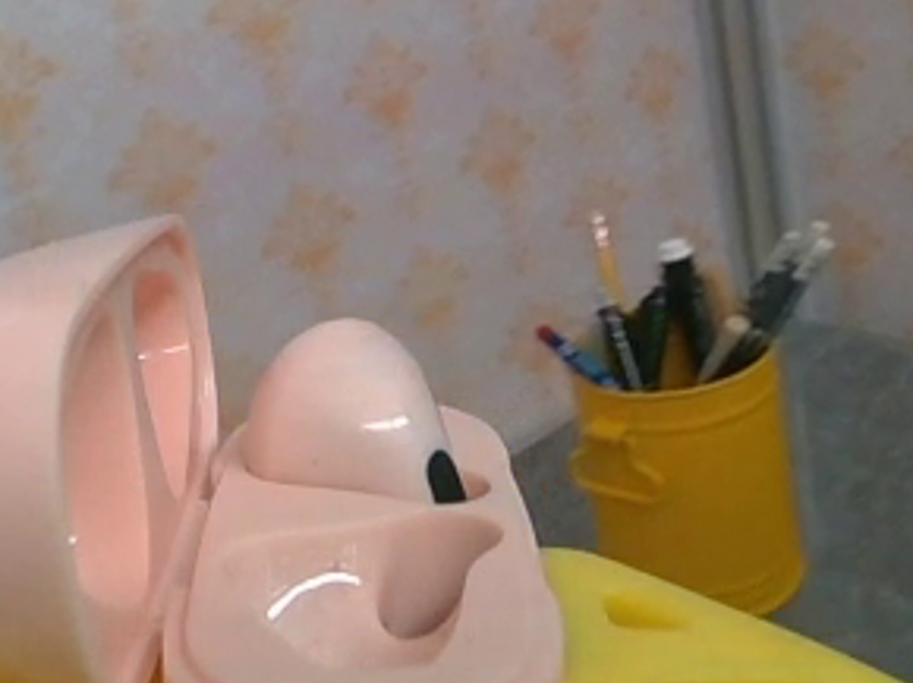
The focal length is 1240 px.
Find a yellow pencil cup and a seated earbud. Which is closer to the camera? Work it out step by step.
Yellow pencil cup: pixel (681, 470), depth ~ 51.1 cm
Seated earbud: pixel (347, 417), depth ~ 8.2 cm
Compare the depths: 8.2 < 51.1
Answer: seated earbud
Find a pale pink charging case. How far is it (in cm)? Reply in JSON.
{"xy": [376, 627], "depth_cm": 6.9}
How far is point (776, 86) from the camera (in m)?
0.826
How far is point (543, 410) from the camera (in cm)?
77.4
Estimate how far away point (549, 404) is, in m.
0.777
